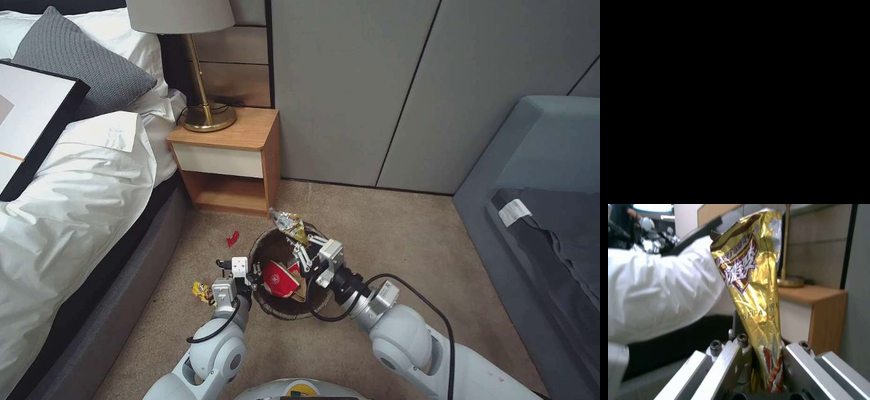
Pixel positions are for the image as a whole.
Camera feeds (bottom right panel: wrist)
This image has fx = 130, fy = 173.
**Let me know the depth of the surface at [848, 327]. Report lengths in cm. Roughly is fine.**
64 centimeters.

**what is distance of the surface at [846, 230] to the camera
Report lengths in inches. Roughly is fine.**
24 inches.

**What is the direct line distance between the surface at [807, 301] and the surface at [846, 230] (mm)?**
392 millimeters.

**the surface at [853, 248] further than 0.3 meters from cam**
Yes.

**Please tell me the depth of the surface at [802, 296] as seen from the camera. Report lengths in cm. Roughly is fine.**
49 centimeters.

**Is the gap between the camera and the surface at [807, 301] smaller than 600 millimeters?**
Yes.

